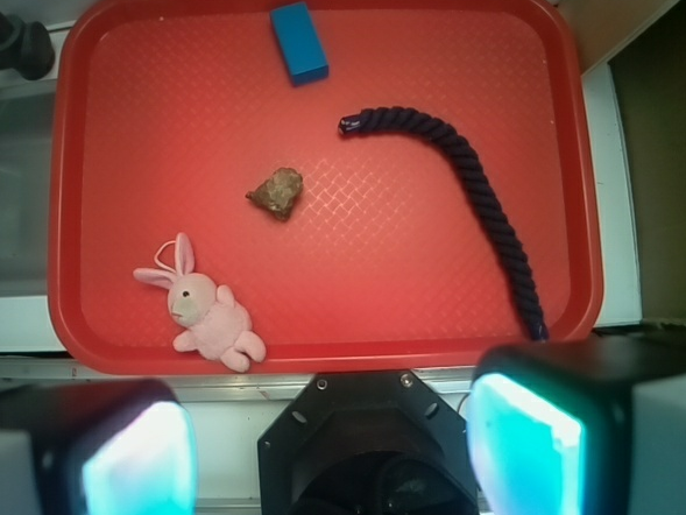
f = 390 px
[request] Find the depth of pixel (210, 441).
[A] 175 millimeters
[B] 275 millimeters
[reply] [B]
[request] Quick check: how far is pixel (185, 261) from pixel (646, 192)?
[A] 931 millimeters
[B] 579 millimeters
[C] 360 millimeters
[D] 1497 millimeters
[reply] [C]
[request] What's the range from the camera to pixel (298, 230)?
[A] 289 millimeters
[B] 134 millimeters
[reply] [A]
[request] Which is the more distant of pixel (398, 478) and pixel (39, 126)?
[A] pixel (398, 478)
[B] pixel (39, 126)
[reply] [B]
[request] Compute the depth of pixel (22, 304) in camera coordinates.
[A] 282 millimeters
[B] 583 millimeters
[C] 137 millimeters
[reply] [A]
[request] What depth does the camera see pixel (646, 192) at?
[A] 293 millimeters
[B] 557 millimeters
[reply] [A]
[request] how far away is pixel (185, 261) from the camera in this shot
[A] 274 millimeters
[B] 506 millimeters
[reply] [A]
